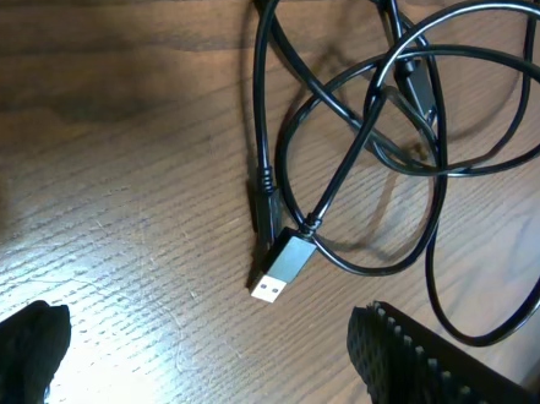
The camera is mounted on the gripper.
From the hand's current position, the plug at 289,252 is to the right.
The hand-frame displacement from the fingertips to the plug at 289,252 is 0.033 m to the right, 0.026 m down and 0.066 m forward.
